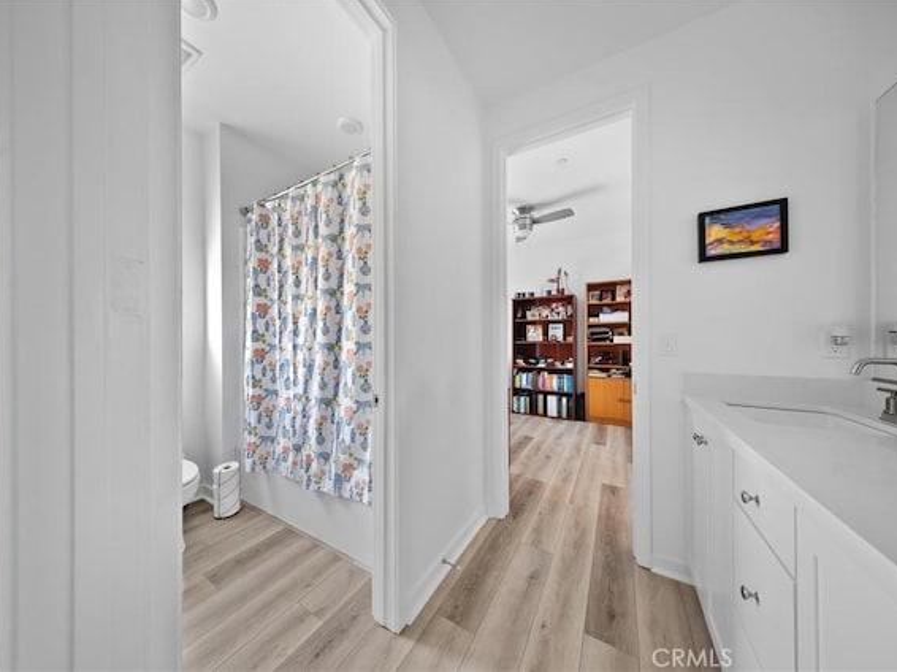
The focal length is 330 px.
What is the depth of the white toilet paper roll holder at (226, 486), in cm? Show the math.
Opposite edges: (225, 462), (227, 518)
Physical size ≈ 33.7 cm
Apparent size = √((227 - 225)² + (518 - 462)²) = 56 px
Depth = focal length × physical size / apparent size = 330 × 33.7 / 56 = 198.6 cm
